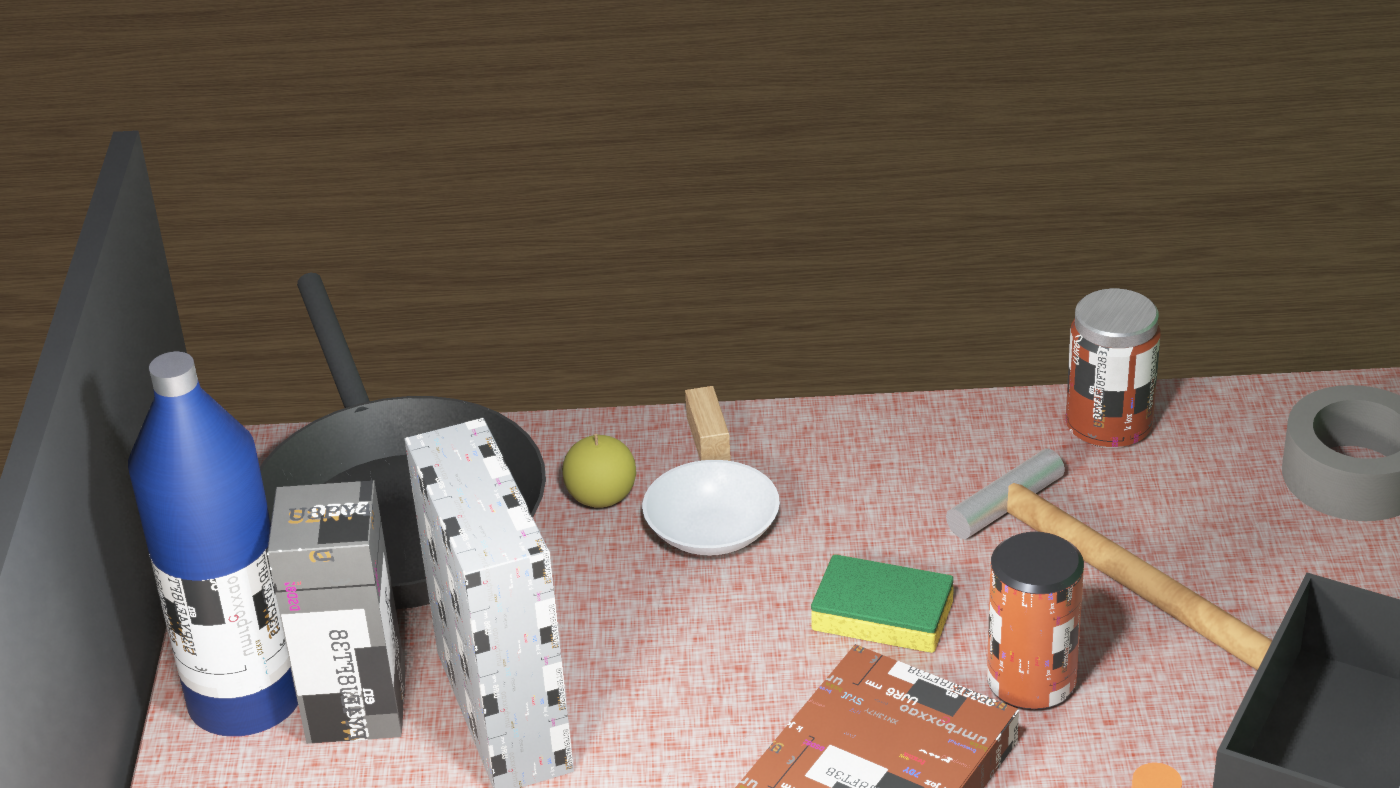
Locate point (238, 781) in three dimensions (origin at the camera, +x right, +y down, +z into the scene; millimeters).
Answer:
(-335, 281, 1757)

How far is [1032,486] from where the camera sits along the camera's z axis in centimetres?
195.1

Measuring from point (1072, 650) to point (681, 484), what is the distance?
376 mm

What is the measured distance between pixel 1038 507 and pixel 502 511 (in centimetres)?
48.2

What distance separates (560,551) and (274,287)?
1786 millimetres

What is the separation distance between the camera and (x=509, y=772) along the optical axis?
172.5 centimetres

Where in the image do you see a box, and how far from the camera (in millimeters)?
(491, 603), 1628 millimeters

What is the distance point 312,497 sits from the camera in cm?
171.4

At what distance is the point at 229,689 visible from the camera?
5.786 feet

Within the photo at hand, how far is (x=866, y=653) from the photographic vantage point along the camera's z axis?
1.78 m

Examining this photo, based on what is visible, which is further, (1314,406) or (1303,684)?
(1314,406)

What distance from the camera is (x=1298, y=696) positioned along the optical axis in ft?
5.81

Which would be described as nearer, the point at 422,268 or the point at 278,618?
the point at 278,618

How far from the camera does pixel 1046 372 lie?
11.060ft

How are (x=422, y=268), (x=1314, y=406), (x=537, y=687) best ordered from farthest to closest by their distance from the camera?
(x=422, y=268) → (x=1314, y=406) → (x=537, y=687)

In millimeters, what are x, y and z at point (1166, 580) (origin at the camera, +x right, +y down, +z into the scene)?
(355, 142, 1844)

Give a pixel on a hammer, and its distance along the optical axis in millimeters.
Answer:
[1101,553], 1876 millimeters

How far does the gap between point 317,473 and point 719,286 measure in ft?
5.29

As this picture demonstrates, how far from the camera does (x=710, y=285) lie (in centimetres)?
357.6
